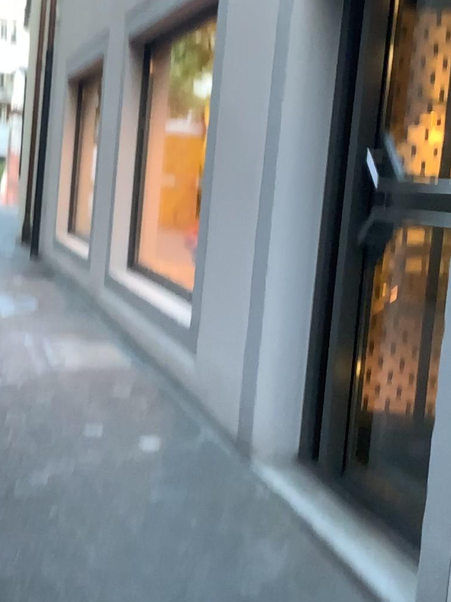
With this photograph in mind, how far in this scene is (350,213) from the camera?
3.53 metres

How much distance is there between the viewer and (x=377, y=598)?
269 cm

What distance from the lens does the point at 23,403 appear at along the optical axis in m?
4.41

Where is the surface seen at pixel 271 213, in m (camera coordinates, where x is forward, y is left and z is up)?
(3.79, -0.18, 0.35)

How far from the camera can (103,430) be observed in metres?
4.11

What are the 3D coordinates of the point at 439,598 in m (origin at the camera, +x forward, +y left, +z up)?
(2.36, -0.51, -0.71)

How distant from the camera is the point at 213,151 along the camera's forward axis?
14.2ft

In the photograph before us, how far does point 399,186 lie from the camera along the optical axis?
3482mm

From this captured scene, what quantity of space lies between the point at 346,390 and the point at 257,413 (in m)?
0.36

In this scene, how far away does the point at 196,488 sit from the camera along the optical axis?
3515 millimetres

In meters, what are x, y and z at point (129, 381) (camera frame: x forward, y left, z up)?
(5.00, 0.50, -0.42)

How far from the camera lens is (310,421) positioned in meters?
3.68

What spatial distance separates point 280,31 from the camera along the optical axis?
3.74 m
